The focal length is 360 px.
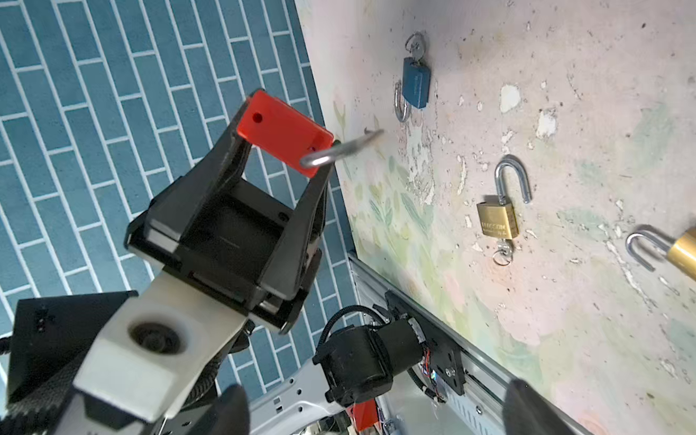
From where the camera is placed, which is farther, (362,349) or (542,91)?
(362,349)

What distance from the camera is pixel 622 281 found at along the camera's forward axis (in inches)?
8.25

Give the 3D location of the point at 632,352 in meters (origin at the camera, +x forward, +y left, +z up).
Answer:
(0.219, -0.181, -0.080)

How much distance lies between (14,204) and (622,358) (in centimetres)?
82.2

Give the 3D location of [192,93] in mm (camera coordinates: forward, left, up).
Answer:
(673, 286, 216)

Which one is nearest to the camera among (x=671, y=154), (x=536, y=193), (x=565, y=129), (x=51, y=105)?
(x=671, y=154)

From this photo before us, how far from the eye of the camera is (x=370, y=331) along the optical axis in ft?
1.705

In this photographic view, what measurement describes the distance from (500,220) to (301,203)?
0.593 ft

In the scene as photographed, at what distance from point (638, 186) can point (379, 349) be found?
15.06 inches

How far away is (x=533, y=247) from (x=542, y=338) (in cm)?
7.8

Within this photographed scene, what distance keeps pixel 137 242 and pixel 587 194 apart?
263 mm

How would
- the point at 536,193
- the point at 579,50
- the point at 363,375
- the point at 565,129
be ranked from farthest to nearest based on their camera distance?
the point at 363,375 > the point at 536,193 > the point at 565,129 > the point at 579,50

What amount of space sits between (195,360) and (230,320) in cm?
5.5

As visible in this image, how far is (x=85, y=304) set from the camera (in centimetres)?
22.8

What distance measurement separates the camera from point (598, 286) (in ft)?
0.744

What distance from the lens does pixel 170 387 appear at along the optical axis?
0.430 feet

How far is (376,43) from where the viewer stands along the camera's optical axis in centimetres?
40.7

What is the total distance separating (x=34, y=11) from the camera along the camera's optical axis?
1.927 feet

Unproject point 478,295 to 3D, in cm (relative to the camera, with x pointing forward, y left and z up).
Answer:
(36.5, -13.6, -7.4)

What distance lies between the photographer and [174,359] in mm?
138

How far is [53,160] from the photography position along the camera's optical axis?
62.2 cm

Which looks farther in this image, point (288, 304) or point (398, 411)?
point (398, 411)

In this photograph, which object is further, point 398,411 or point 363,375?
point 398,411
